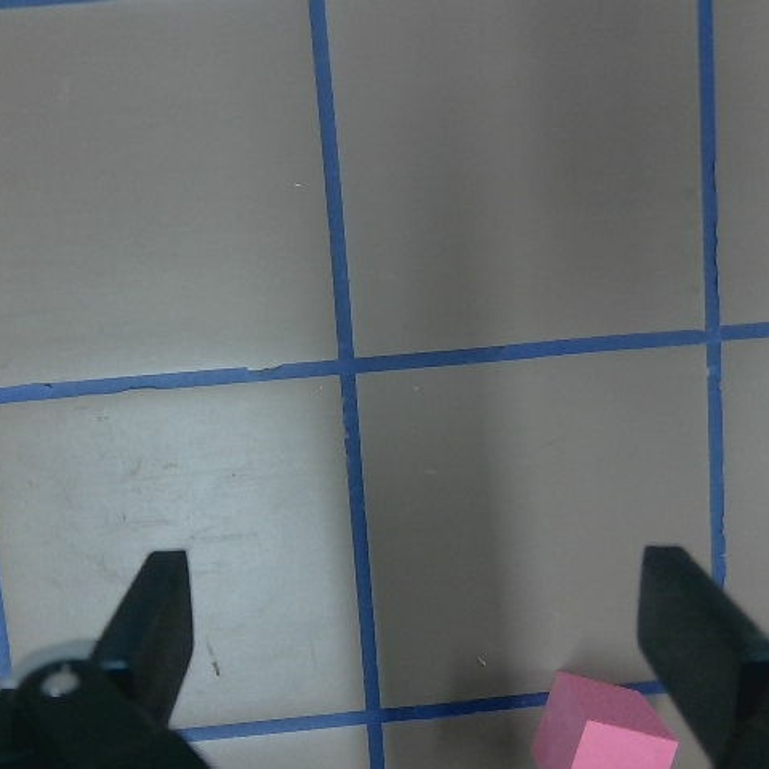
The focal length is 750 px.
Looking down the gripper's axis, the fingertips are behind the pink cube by 24.8cm.
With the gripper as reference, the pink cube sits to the right.
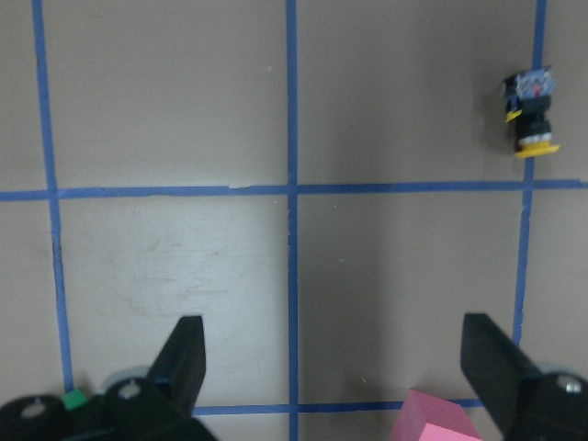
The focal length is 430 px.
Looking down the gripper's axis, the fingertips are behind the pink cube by 22.0cm.
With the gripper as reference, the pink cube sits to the right.
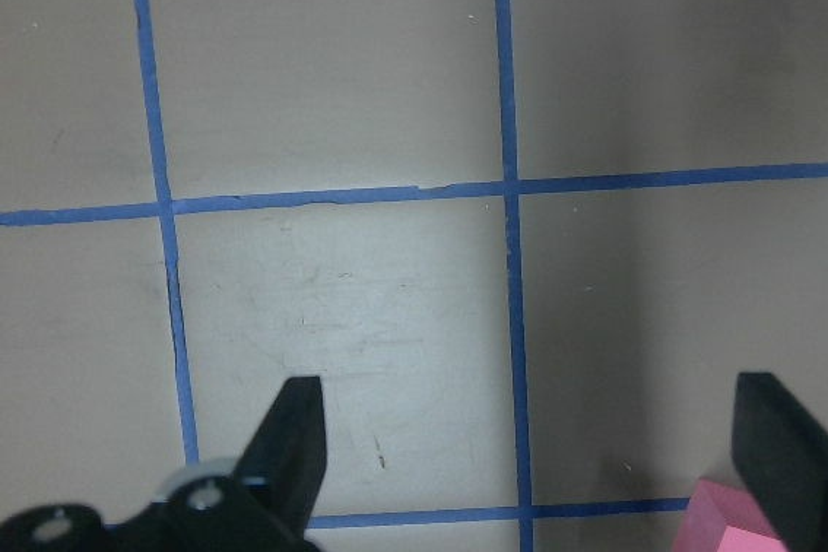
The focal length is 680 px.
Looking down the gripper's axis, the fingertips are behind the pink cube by 23.6cm.
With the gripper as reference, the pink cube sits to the right.
